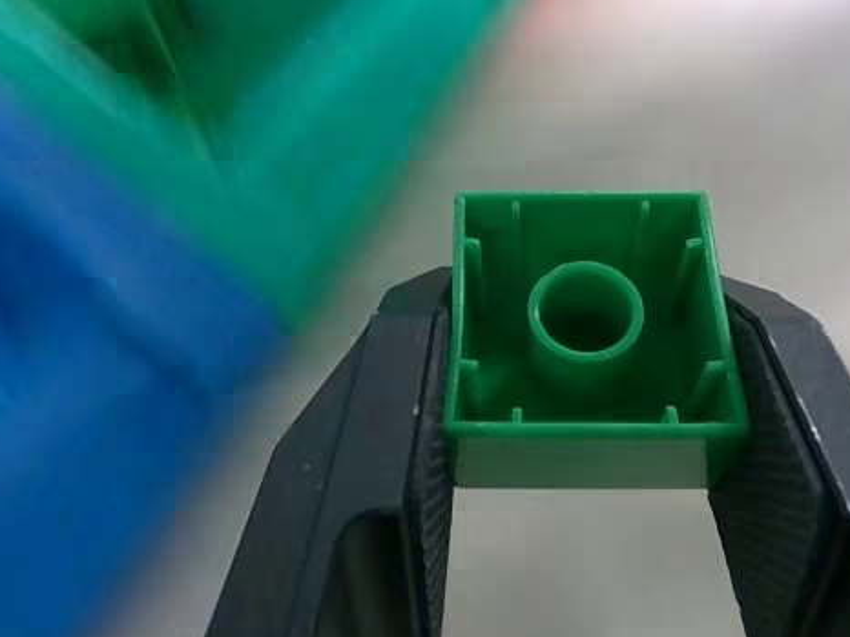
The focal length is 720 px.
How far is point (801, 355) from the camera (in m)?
0.070
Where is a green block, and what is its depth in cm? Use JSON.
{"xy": [595, 380], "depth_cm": 7.9}
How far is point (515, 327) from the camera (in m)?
0.089
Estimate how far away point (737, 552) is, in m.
0.073
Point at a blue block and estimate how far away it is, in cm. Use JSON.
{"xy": [101, 349], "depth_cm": 10.9}
